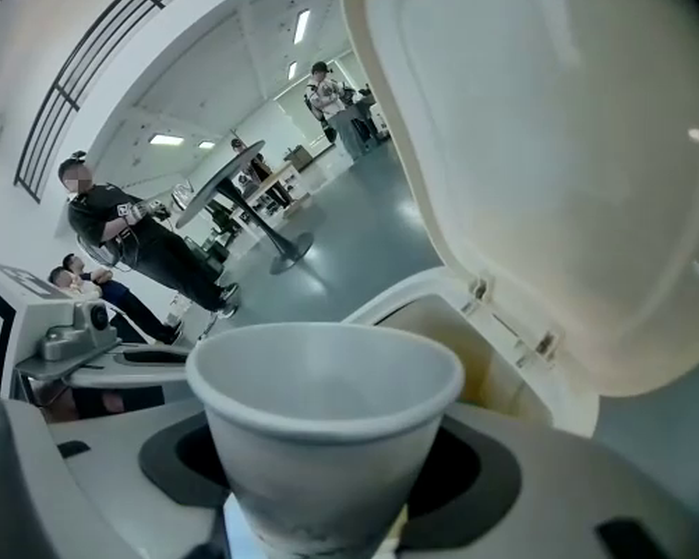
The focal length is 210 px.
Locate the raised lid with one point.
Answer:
(574, 148)

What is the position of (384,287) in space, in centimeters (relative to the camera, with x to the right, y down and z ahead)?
(13.6, 3.2, 82.0)

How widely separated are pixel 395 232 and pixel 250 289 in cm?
124.9

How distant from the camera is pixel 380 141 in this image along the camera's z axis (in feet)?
7.511

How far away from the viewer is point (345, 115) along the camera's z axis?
2470 mm

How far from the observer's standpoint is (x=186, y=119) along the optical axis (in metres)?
2.950

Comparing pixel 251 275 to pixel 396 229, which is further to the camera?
pixel 251 275

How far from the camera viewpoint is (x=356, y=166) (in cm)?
217.9

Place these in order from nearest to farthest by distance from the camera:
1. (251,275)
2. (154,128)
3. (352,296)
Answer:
(352,296) → (251,275) → (154,128)

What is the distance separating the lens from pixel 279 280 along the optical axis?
55.12 inches

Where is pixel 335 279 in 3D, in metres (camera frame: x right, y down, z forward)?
(-0.068, -0.001, 1.039)

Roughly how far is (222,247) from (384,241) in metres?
5.198

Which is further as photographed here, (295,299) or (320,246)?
(320,246)

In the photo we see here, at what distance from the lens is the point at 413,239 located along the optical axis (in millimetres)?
908

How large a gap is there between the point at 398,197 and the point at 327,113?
2382mm

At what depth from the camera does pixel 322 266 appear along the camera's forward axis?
3.890 ft

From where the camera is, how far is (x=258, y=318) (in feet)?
4.017

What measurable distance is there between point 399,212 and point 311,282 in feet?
1.994
